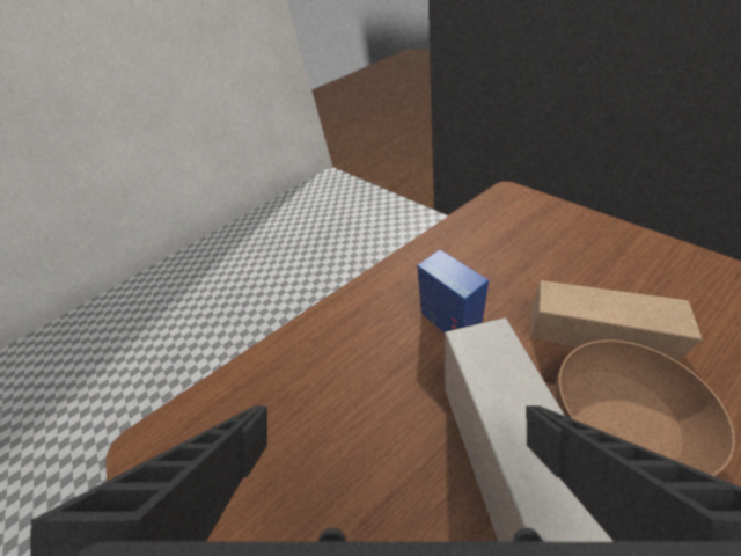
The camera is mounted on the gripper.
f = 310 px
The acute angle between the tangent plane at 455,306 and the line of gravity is 0°.
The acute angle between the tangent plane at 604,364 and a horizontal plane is 61°.
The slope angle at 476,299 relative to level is 90°.
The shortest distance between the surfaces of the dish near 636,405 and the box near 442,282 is 67mm.
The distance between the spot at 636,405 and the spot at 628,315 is 64mm.
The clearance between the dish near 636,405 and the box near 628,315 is 9mm.
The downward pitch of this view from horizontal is 45°.
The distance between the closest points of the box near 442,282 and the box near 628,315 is 41mm.
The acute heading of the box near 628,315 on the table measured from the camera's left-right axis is 21°.
